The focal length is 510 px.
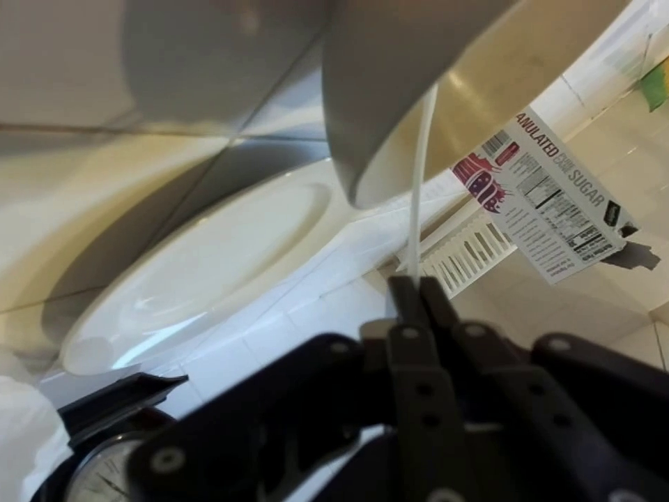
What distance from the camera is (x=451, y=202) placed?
0.905m

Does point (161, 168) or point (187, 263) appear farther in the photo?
point (187, 263)

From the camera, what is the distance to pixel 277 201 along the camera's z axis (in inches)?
11.53

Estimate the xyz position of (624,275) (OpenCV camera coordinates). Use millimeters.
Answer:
(692, 59, 1237)

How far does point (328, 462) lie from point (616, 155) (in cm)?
130.4

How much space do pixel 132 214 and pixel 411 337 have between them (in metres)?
0.148

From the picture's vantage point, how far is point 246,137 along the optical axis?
22.6cm

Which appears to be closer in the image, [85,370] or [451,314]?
[451,314]

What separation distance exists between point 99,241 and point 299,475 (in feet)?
0.517

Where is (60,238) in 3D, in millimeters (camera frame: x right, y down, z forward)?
(-109, -5, 201)

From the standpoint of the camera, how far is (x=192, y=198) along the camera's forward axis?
0.243 meters

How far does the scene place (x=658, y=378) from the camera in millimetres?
109

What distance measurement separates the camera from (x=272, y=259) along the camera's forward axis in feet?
1.254

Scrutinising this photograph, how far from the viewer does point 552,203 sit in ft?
1.538

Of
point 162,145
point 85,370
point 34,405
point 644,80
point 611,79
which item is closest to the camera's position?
point 162,145

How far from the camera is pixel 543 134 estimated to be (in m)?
0.462

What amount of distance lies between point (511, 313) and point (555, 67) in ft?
4.155
